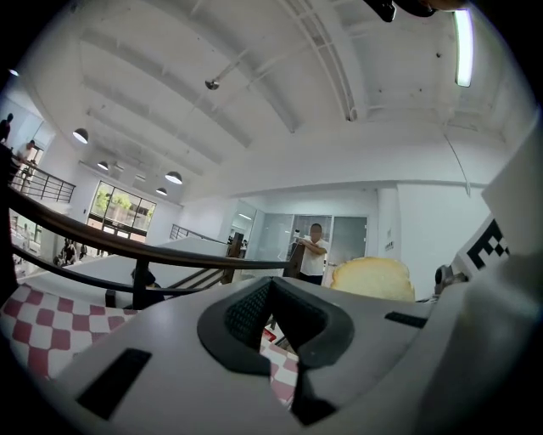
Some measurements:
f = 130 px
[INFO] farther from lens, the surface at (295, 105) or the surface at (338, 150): surface at (295, 105)
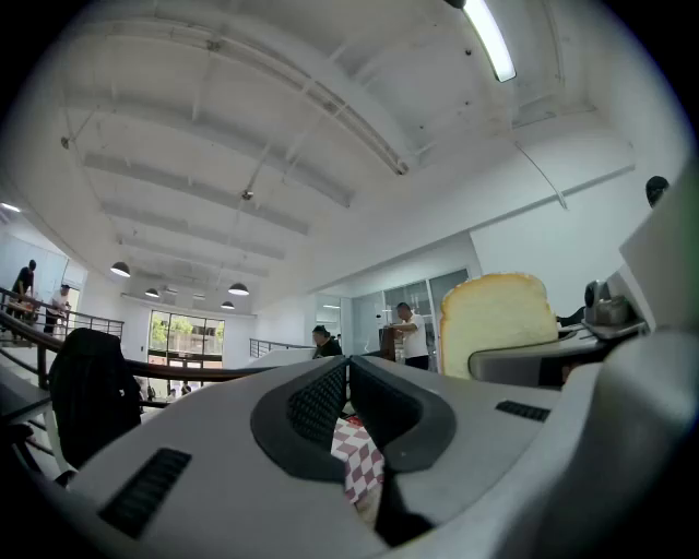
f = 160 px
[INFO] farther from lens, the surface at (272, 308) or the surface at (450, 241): surface at (272, 308)
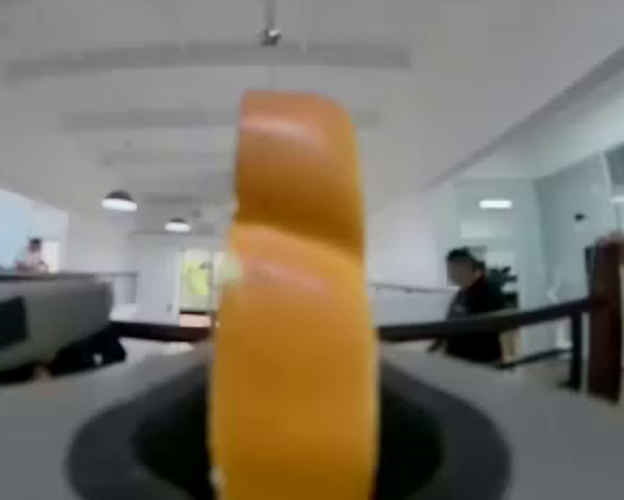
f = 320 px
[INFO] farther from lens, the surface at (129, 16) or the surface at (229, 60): surface at (229, 60)
